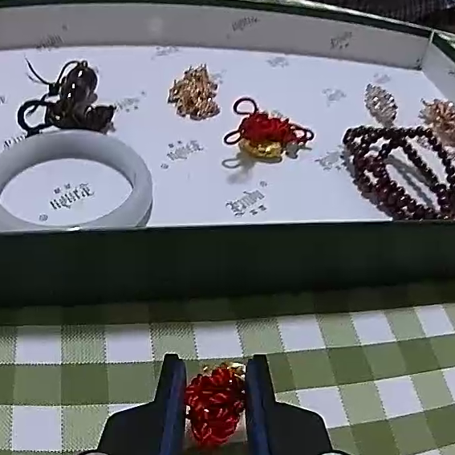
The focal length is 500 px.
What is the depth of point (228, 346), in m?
0.160
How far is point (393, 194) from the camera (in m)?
0.219
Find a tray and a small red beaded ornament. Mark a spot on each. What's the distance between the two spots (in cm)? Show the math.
Tray: at (316, 73), depth ≈ 31.0 cm
Small red beaded ornament: at (213, 396), depth ≈ 13.0 cm
Difference in the image plane ≈ 17.0 cm
Depth difference = 31.0 − 13.0 = 18.0 cm
Distance = √(difference in the image plane² + depth difference²) = √(17.0² + 18.0²) = 24.8 cm
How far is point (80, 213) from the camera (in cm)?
19.0
